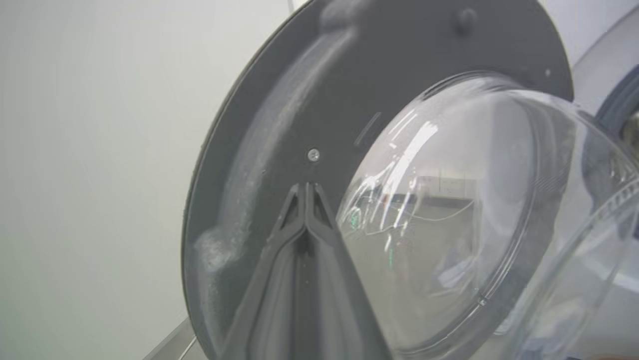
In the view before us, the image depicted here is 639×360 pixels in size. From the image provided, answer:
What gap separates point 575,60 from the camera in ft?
0.974

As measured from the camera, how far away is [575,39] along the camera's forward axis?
11.30 inches

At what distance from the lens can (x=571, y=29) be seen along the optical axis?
0.935 feet

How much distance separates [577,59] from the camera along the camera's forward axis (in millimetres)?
296
